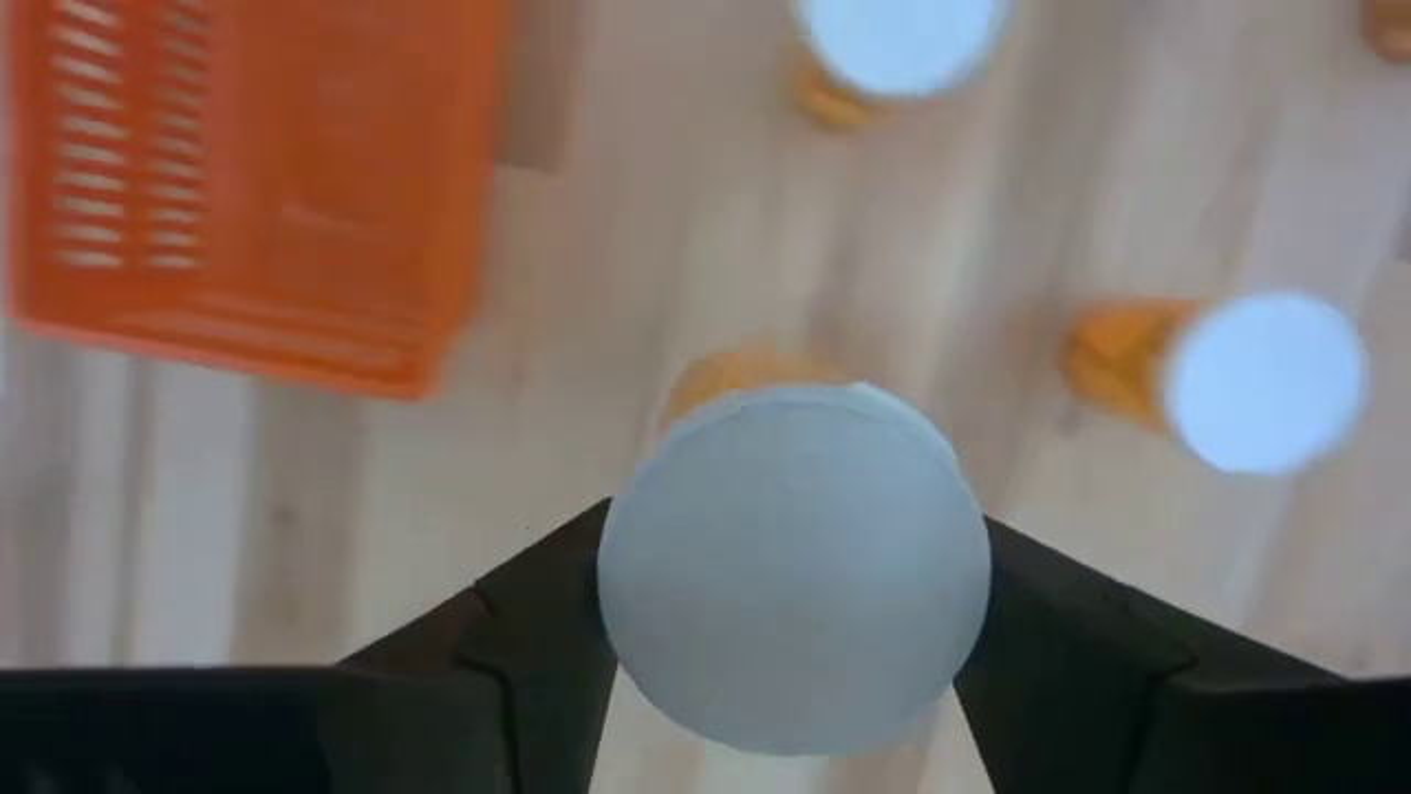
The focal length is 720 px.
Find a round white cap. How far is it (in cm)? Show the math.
Position in the image: (898, 47)
Opposite edges: (814, 49), (991, 49)
Size in pixels = 991 - 814 = 177 px
Real size: about 3.9 cm
Distance = focal length * real size / size in pixels = 720 * 3.9 / 177 = 15.9 cm
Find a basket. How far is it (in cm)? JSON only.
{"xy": [252, 135], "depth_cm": 22.6}
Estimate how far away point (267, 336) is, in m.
0.199
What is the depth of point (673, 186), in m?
0.227
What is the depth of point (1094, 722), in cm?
6.4
